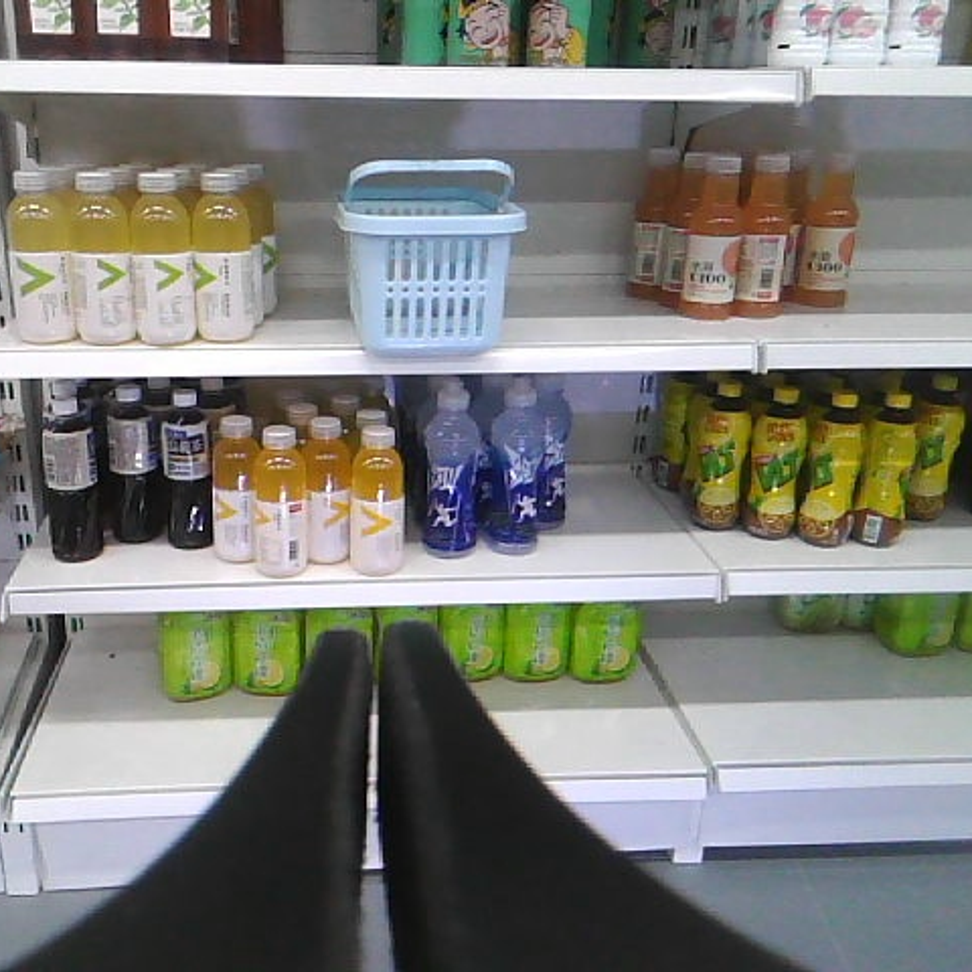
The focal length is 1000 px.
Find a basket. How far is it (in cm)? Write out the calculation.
Pixel: (428, 248)
Edge pixels: (349, 258), (509, 258)
Size in the image = 509 - 349 = 160 px
True size ~ 15.5 cm
Depth = focal length * true size / size in the image = 1000 * 15.5 / 160 = 96.9 cm
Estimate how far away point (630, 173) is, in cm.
135.4
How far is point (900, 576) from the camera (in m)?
1.29
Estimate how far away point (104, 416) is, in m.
1.17
